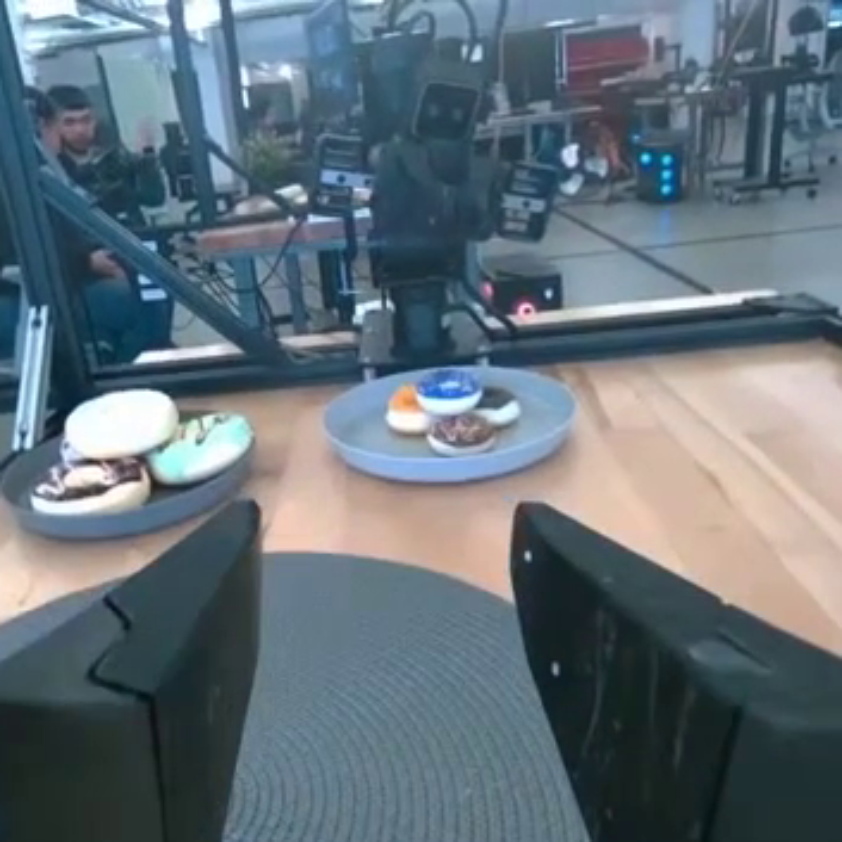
> What horizontal direction, left or right, takes the white-iced donut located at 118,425 to the grey plate located at 389,454 in this picture?
right
> Is the width of the white-iced donut over 5 centimeters?
yes
